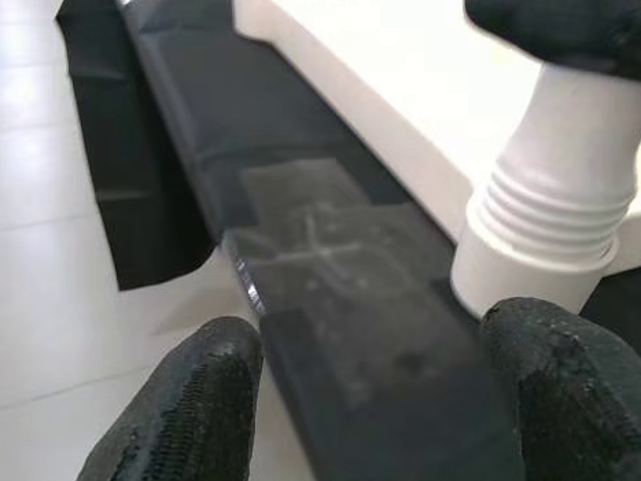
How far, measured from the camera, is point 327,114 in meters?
0.331

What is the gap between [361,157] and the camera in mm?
297

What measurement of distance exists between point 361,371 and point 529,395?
0.372ft

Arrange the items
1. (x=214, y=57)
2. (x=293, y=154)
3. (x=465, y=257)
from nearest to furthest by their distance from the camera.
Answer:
(x=465, y=257) → (x=293, y=154) → (x=214, y=57)

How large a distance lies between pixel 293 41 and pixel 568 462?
0.344 metres

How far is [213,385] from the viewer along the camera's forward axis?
7.8 centimetres

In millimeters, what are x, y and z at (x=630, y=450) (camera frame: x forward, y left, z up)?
(59, -34, -23)

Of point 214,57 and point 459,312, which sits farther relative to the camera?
point 214,57

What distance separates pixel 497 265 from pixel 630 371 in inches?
5.02

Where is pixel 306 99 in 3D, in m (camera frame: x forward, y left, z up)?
(0.344, 0.008, 0.085)

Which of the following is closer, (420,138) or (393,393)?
(393,393)

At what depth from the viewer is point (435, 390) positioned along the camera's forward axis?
182mm

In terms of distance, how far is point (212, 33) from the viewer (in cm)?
41.4

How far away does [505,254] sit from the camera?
0.186 meters

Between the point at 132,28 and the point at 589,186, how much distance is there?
0.352 metres

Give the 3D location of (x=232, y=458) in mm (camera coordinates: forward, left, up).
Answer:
(79, 13, -31)

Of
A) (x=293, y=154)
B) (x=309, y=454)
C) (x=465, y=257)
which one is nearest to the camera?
(x=309, y=454)

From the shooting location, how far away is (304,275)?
220mm

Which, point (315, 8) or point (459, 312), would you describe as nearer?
point (459, 312)

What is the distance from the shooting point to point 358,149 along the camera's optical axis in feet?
0.995

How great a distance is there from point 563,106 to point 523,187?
1.15 inches

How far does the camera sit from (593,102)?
0.149 m
